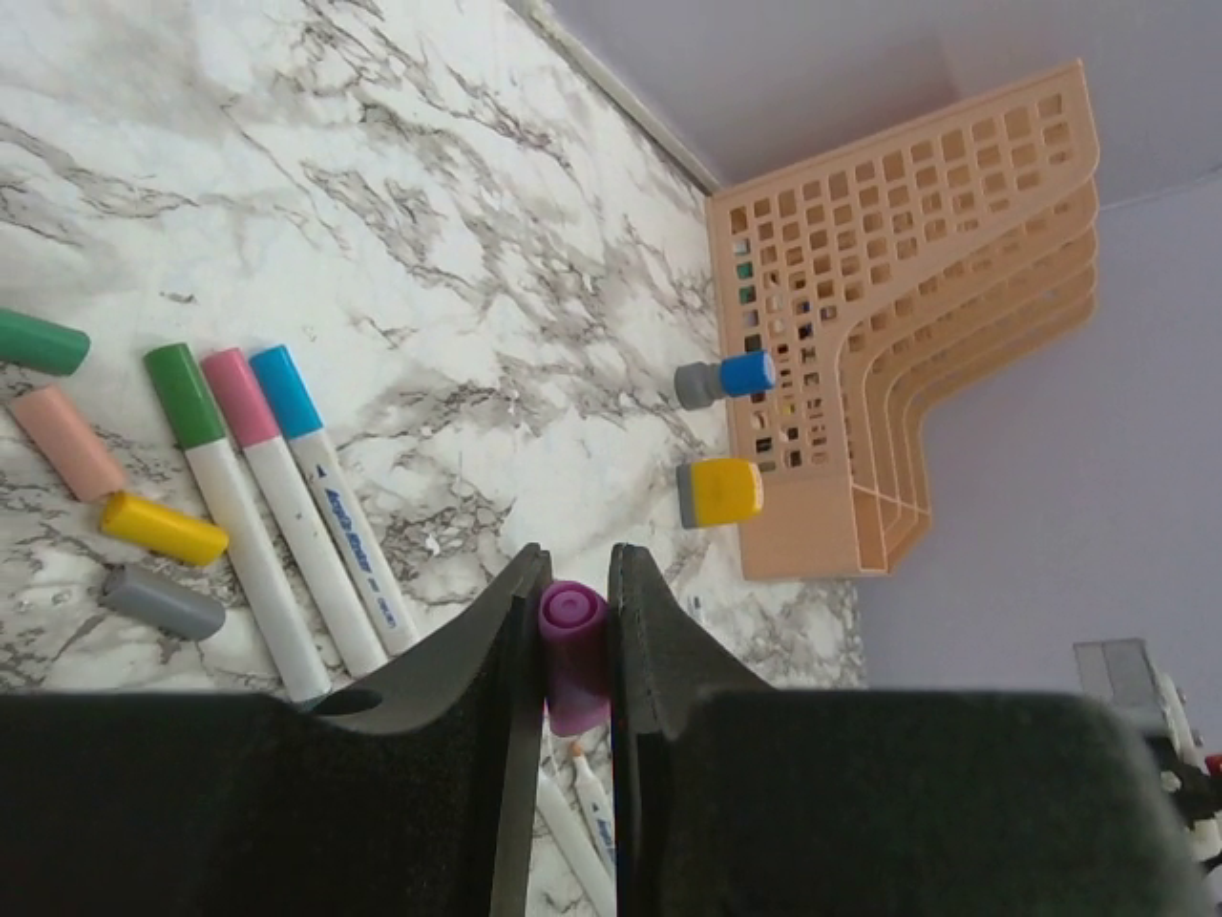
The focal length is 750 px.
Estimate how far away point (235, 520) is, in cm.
22.5
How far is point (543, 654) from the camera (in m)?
0.118
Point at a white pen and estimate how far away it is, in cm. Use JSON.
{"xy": [273, 367], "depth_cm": 24.3}
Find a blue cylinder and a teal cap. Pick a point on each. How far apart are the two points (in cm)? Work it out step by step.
Blue cylinder: pixel (749, 373), depth ≈ 49.5 cm
Teal cap: pixel (184, 396), depth ≈ 21.7 cm
Gap in the image plane ≈ 21.8 cm
Depth gap = 49.5 - 21.7 = 27.8 cm
Total distance = √(gap in the image plane² + depth gap²) = √(21.8² + 27.8²) = 35.3 cm
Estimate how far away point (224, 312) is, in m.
0.242
